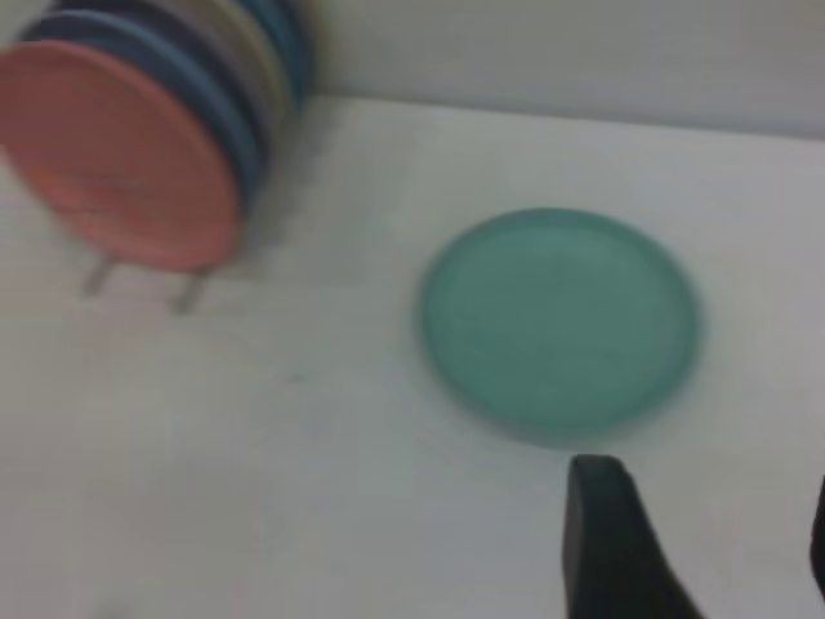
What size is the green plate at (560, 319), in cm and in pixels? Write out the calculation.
True size ≈ 19.8 cm
Edges: (422, 321), (699, 321)
Size in pixels = 699 - 422 = 277 px
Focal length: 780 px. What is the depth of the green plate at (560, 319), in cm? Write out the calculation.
Distance from the camera = focal length · true size / size in pixels = 780 · 19.8 / 277 = 55.8 cm
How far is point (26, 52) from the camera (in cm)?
50.6
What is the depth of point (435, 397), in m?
0.55
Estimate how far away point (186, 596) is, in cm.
48.7
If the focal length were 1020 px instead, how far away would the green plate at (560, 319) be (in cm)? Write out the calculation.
Distance from the camera = focal length · true size / size in pixels = 1020 · 19.8 / 277 = 72.9 cm
